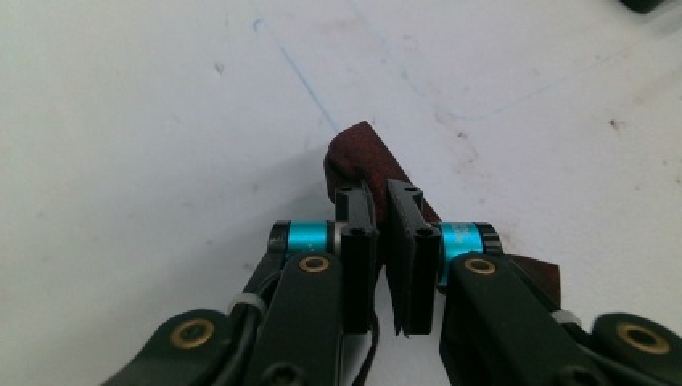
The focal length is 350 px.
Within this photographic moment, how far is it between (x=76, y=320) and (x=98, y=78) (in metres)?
0.094

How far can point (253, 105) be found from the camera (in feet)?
0.506

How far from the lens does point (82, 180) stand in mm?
124

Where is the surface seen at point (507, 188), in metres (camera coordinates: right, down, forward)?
(0.083, -0.002, 0.173)

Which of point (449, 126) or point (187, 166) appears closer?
point (187, 166)

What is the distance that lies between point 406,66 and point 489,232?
13.0 centimetres

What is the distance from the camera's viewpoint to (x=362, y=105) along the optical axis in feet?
0.558

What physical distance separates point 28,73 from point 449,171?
18.0 centimetres

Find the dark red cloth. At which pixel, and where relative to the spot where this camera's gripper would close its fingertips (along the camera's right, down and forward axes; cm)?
(354, 151), offset (-0.5, -2.1, 0.2)

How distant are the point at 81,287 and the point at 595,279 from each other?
8.37 inches

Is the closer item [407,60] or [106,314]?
[106,314]

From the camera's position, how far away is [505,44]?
0.219 metres

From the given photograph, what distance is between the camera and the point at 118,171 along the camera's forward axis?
0.128 metres

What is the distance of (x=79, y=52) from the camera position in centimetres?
14.3

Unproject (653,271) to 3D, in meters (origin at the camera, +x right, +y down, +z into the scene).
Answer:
(0.159, 0.040, 0.177)

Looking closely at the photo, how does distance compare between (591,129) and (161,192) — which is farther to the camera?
(591,129)

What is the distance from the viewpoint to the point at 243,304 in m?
0.064

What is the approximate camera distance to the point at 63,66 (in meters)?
0.139
